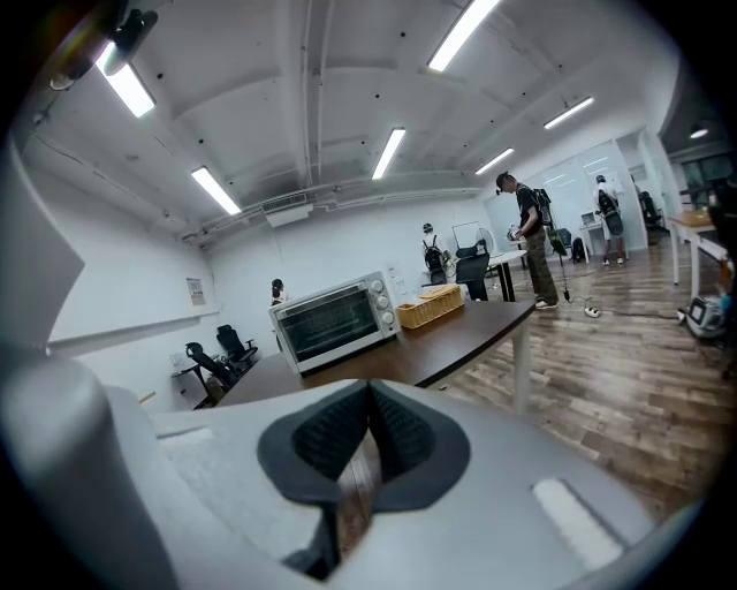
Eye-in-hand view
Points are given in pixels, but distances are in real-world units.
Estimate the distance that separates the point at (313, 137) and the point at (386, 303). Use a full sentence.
Between the point at (313, 137) and the point at (386, 303), the distance is 3.13 m.

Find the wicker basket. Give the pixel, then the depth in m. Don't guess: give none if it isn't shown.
(428, 309), 0.71 m

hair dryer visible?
No

